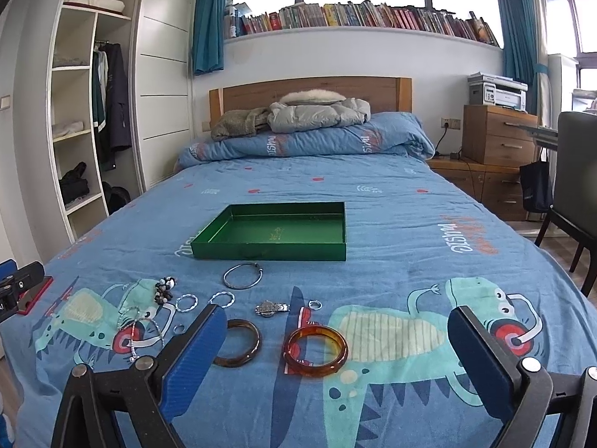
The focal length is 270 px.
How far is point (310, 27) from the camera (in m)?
1.626
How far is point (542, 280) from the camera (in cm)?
37.9
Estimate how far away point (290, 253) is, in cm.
46.6
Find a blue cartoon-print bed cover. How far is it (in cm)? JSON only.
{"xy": [400, 423], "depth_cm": 21.0}
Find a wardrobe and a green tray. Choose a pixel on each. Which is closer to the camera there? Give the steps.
Wardrobe: pixel (158, 48), depth ~ 126.0 cm
Green tray: pixel (257, 231), depth ~ 58.5 cm
Depths: 58.5 < 126.0
Closer: green tray
